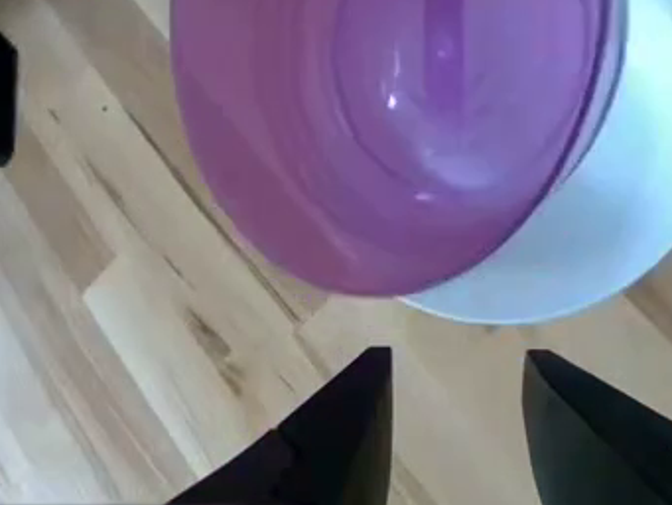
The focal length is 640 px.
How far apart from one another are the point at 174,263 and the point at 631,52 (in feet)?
0.810

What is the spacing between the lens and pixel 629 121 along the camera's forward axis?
0.224 m

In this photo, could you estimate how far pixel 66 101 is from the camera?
1.311 feet

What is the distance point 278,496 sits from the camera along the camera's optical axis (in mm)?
60

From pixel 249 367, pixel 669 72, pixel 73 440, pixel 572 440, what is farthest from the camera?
pixel 73 440

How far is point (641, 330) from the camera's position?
254mm

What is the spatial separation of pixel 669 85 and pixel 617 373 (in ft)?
0.387

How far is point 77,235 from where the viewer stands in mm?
385

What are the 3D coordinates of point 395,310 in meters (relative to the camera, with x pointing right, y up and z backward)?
(0.029, -0.028, -0.300)

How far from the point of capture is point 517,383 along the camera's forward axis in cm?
27.3

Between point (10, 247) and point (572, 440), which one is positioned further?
point (10, 247)

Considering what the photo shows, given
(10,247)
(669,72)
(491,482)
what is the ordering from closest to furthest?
(669,72) → (491,482) → (10,247)

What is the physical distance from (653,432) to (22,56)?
43.9 cm

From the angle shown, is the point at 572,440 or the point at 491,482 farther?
the point at 491,482

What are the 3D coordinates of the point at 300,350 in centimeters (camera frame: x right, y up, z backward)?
(-1.7, -4.8, -31.9)

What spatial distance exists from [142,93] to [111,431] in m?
0.188

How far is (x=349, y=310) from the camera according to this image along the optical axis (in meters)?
0.310

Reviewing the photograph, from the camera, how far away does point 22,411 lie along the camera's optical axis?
15.35 inches

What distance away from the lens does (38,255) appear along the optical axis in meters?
0.396

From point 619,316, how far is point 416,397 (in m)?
0.098

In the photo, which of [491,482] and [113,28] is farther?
[113,28]

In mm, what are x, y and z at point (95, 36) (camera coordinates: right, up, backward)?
(-139, 126, -395)

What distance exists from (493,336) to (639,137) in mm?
106
